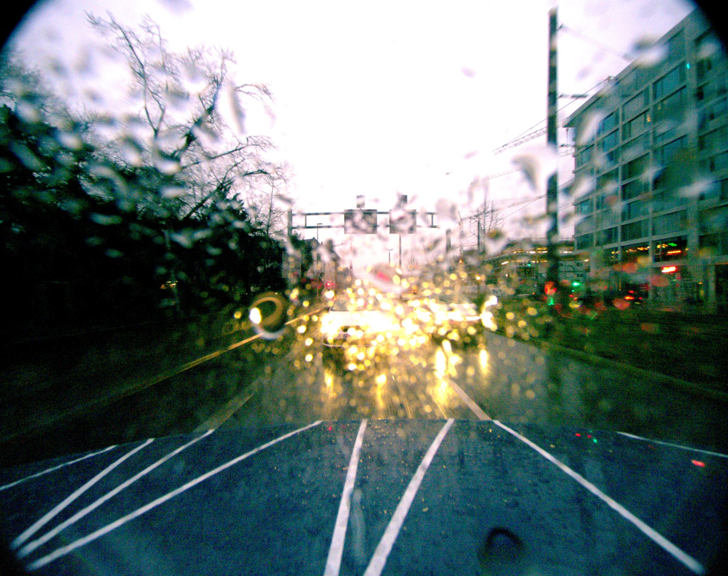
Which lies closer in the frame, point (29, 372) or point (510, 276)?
point (29, 372)

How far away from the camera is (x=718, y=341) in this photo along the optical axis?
672 centimetres

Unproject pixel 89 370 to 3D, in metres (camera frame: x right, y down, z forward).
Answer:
(-4.63, 1.34, 4.29)

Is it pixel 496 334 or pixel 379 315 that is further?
pixel 496 334

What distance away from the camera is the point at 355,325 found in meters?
6.29

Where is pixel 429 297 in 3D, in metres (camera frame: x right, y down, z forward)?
(2.15, 0.22, 8.63)

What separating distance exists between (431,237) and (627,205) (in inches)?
1506

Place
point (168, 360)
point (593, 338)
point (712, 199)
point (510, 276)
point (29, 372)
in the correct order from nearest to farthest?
point (29, 372)
point (168, 360)
point (593, 338)
point (712, 199)
point (510, 276)

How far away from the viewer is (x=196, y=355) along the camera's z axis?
646 centimetres

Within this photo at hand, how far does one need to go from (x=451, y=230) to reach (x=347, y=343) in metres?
14.3

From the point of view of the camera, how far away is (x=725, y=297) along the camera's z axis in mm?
28486

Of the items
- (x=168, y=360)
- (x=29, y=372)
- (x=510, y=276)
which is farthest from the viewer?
(x=510, y=276)

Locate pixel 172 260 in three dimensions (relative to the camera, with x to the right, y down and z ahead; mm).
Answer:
(-5555, -885, 7372)

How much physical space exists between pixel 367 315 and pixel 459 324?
3.77 metres

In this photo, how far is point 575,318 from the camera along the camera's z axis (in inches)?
470

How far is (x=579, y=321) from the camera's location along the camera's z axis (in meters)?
11.0

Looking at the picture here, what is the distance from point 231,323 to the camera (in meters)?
8.78

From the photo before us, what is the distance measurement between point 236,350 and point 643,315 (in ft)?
62.9

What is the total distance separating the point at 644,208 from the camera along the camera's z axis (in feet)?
120

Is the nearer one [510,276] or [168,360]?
[168,360]

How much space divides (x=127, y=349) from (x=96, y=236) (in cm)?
696

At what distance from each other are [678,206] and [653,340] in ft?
141

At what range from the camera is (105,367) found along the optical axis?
4.54 metres
